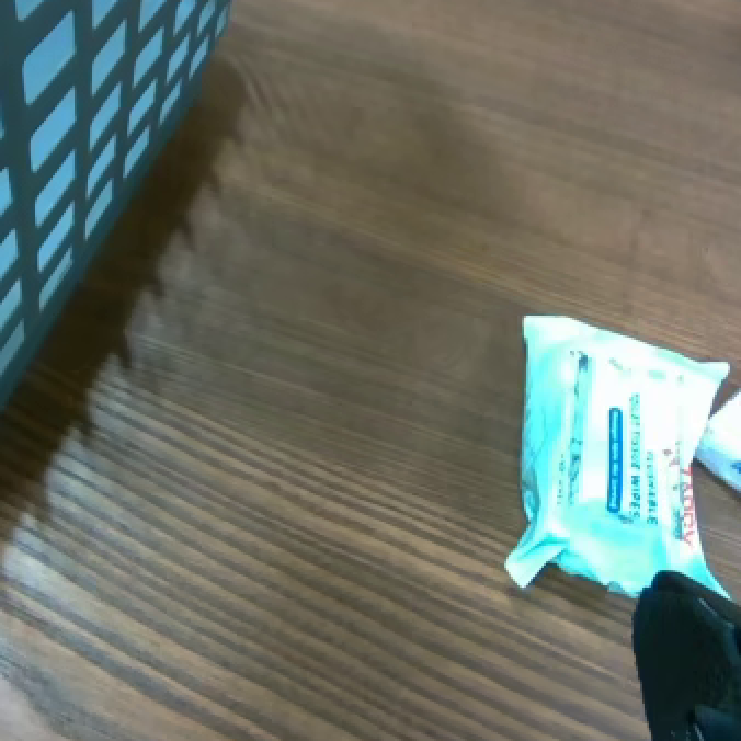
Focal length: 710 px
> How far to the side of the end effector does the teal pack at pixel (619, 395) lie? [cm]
Right by 13.6 centimeters
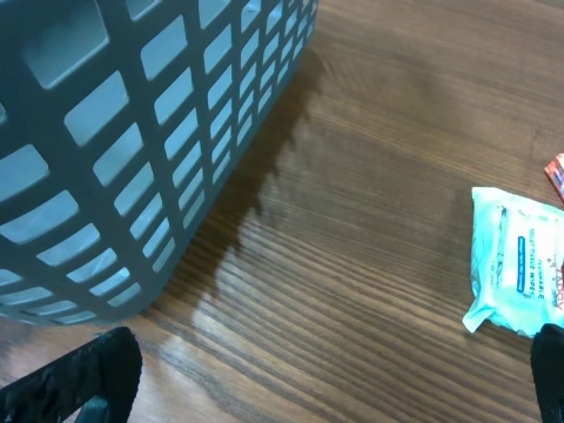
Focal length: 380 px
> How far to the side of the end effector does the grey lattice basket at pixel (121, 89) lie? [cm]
Left by 7.1 centimeters
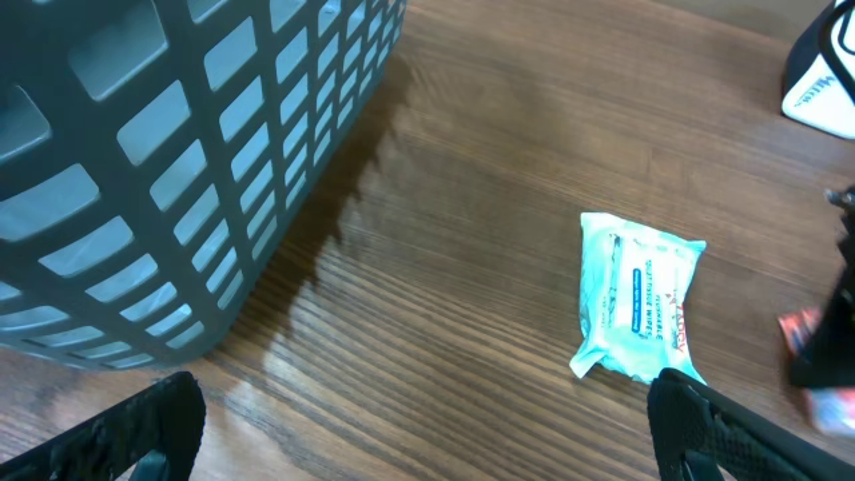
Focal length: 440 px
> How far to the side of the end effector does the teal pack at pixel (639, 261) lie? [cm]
Right by 13.6 centimeters
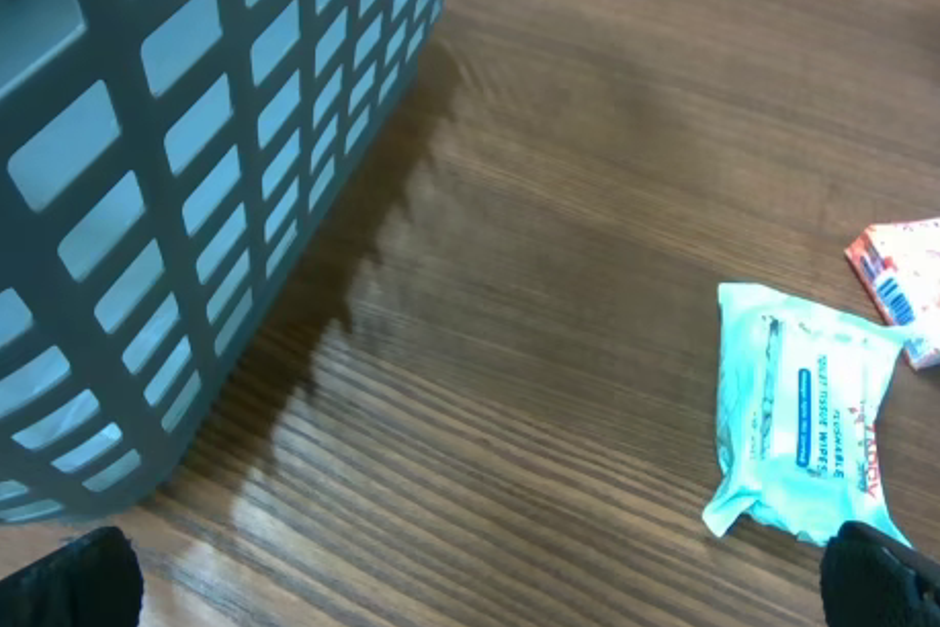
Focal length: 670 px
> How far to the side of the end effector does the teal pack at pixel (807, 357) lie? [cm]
Right by 13.6 centimeters
